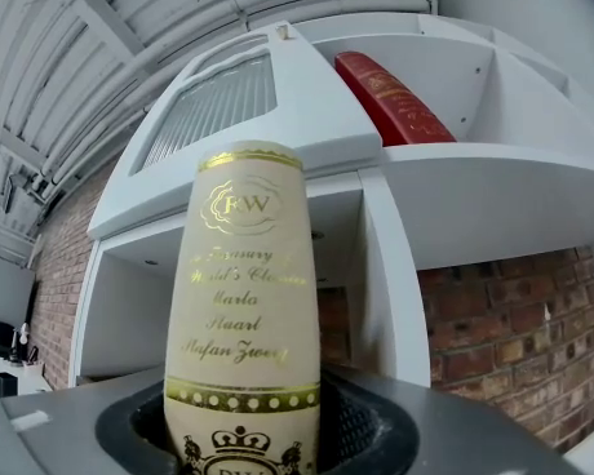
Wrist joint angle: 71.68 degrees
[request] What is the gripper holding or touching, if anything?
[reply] A book, seen from its spine
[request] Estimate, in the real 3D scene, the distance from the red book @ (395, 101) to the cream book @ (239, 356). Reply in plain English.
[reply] Around 24.5 cm.
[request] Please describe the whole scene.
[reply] A cream book with gold decoration stands upright in the foreground, in front of a white shelving unit with a ribbed panel. A red book leans on one of the shelves. There are brick walls behind and a pale ceiling with beams and pipes above.
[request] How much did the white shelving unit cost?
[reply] I can't tell the shelving unit's price from a photo.
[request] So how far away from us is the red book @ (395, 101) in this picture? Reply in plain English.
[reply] That's 17.7 cm.
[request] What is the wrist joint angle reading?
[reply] The wrist joint angle is 71.68 degrees.
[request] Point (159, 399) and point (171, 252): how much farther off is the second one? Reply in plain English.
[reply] By about 12.2 cm.
